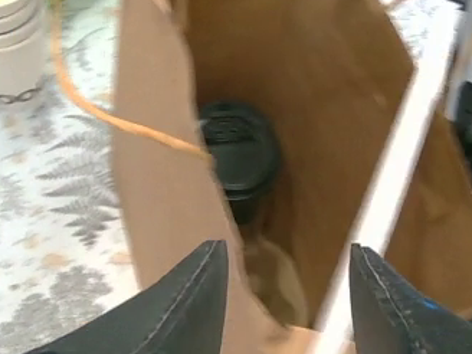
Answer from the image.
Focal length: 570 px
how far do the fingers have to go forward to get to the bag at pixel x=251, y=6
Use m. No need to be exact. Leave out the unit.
0.27
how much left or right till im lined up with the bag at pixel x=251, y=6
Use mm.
30 to the left
